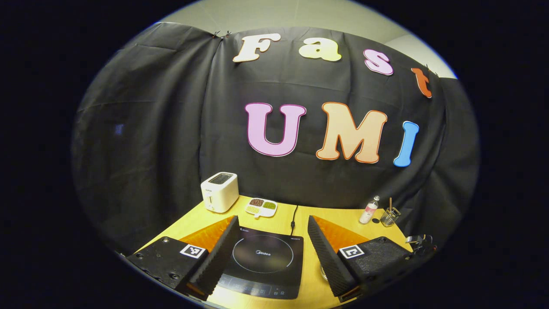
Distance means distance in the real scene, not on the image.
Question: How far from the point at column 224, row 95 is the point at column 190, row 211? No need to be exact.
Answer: 71 centimetres

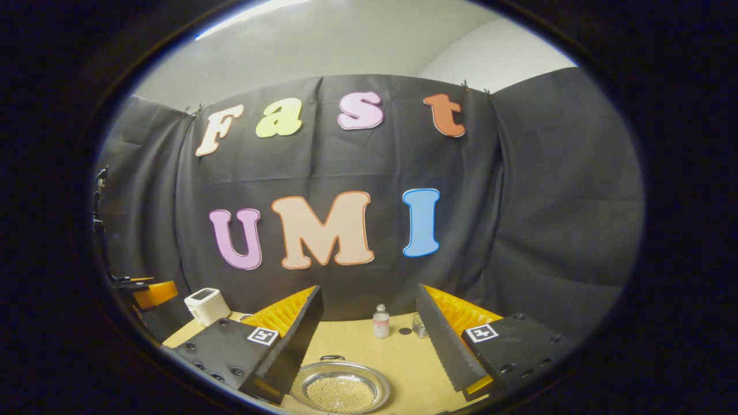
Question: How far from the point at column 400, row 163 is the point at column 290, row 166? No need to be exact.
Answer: 43 centimetres

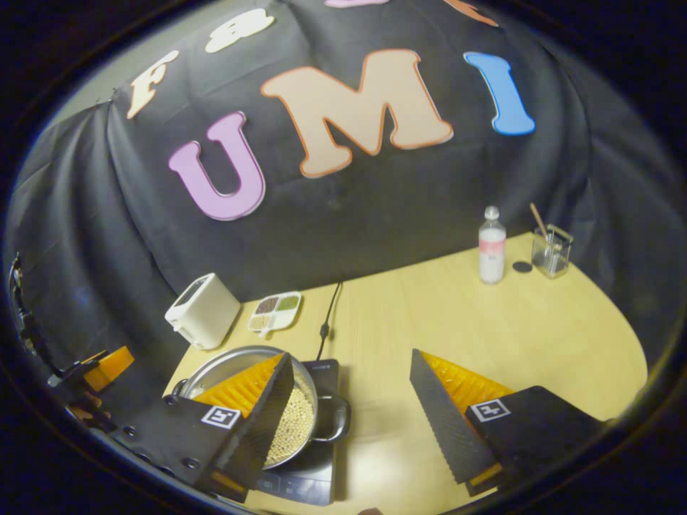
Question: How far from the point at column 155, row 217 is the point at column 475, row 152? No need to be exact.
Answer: 91 centimetres

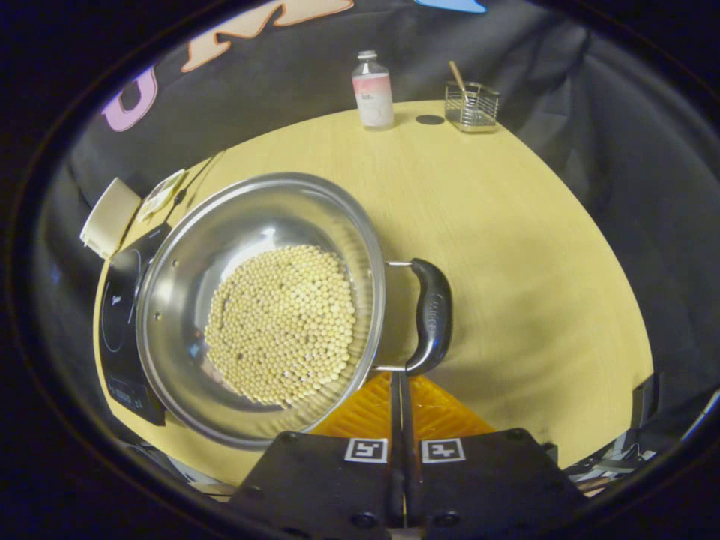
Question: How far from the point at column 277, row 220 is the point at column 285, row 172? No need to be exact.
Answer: 6 centimetres

